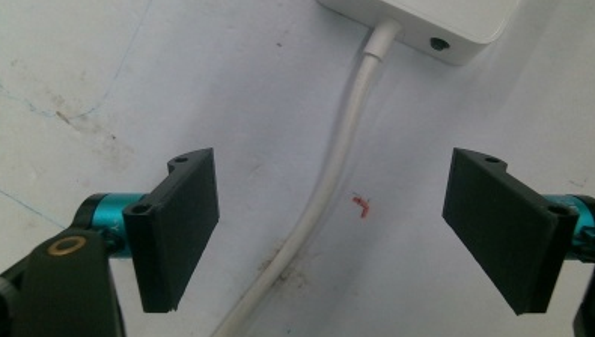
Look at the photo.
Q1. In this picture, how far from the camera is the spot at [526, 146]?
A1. 15.5cm

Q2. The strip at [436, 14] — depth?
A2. 13.2cm

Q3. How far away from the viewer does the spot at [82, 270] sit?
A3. 5.9cm

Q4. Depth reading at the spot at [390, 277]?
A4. 16.5cm

